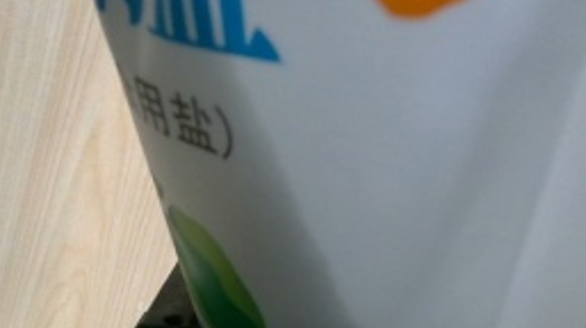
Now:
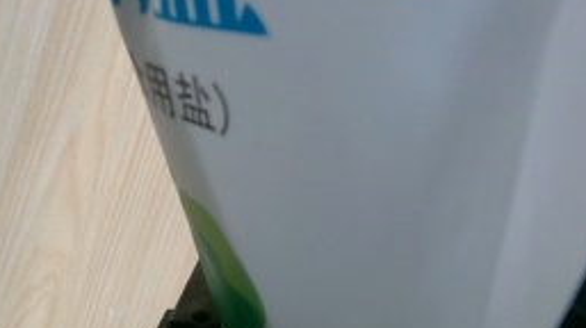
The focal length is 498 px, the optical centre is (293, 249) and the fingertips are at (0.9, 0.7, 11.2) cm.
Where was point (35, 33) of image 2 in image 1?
[52, 26]
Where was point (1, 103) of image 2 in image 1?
[22, 99]
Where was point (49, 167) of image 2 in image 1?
[72, 162]
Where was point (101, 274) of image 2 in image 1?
[129, 268]
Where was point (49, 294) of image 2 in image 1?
[78, 290]
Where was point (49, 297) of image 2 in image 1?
[78, 293]
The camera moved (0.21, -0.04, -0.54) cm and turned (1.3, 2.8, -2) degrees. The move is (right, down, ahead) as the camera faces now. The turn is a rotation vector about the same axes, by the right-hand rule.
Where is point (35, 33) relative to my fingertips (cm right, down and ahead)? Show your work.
Match in image 1: (52, 26)
Lens distortion: small
Corrected for the turn = (52, 26) rotated by (-1.3, -2.8, 2) degrees = (32, 25)
Shift in y = 25 − 33 = -8 px, too small to triangulate
Depth by eye ≈ 18.8 cm
Right of the camera ≈ -9.9 cm
Down from the camera ≈ -8.3 cm
Offset = (right, down, depth) − fingertips = (-9.9, -8.3, 18.8) − (0.9, 0.7, 11.2) = (-10.8, -9.0, 7.6) cm
Between the fingers? no
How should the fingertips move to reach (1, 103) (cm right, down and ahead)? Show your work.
Match in image 1: (22, 99)
Lens distortion: small
Corrected for the turn = (22, 99) rotated by (-1.3, -2.8, 2) degrees = (-3, 97)
Shift in y = 97 − 103 = -6 px, too small to triangulate
Depth by eye ≈ 18.7 cm
Right of the camera ≈ -11.1 cm
Down from the camera ≈ -5.6 cm
Offset = (right, down, depth) − fingertips = (-11.1, -5.6, 18.7) − (0.9, 0.7, 11.2) = (-12.0, -6.3, 7.5) cm
Between the fingers? no
